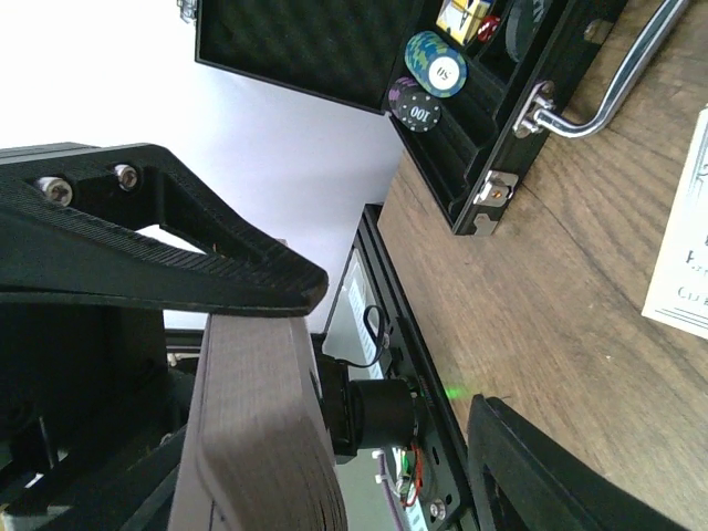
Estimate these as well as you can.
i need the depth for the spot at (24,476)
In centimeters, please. Roughly 12.6 centimeters.
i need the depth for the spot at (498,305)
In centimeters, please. Roughly 31.9 centimeters.
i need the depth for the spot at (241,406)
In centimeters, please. Roughly 6.7 centimeters.
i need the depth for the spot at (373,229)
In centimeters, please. Roughly 58.3 centimeters.
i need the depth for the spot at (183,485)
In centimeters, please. Roughly 6.0 centimeters.
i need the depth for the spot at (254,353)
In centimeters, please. Roughly 8.0 centimeters.
